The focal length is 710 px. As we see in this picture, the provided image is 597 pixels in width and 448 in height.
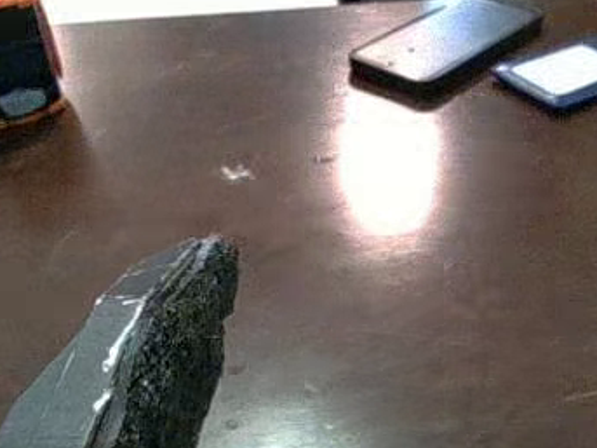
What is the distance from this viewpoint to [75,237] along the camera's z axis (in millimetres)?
395

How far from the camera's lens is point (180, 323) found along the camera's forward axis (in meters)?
0.092

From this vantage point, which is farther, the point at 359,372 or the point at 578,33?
the point at 578,33

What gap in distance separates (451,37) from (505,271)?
0.852 feet

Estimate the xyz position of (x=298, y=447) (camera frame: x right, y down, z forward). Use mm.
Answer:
(0, 84, 275)

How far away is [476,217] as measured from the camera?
14.95 inches

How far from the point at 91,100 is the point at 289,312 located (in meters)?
0.275

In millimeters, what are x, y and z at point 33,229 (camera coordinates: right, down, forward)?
(-147, 2, 403)

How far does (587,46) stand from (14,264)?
427 millimetres

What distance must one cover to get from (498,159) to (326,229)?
0.122 m

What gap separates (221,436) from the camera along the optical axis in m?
0.282

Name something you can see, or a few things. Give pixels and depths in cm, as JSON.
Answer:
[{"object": "dark phone", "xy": [446, 40], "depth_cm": 53.8}, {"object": "blue card case", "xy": [576, 72], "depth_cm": 48.9}]

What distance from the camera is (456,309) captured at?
32.6cm

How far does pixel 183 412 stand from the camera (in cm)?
9.2

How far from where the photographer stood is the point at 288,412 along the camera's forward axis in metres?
0.288

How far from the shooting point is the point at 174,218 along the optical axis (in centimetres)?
40.2

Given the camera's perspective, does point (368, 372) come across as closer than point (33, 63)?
Yes
